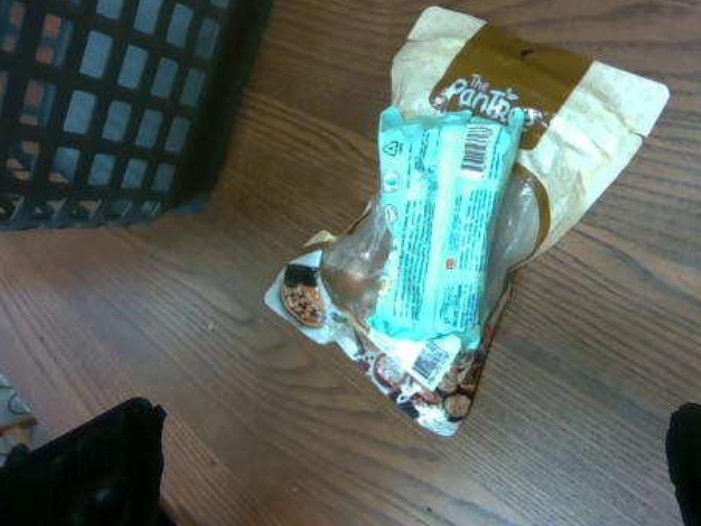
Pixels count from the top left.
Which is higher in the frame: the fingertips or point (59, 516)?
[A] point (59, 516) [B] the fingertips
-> [B] the fingertips
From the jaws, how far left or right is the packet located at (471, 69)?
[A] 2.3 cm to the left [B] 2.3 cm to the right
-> [B] 2.3 cm to the right
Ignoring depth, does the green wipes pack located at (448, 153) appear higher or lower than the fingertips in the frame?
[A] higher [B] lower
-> [A] higher
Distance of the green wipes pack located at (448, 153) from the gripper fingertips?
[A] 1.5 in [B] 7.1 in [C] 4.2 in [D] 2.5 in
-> [B] 7.1 in
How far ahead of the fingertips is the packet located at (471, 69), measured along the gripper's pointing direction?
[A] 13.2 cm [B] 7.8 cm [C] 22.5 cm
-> [C] 22.5 cm
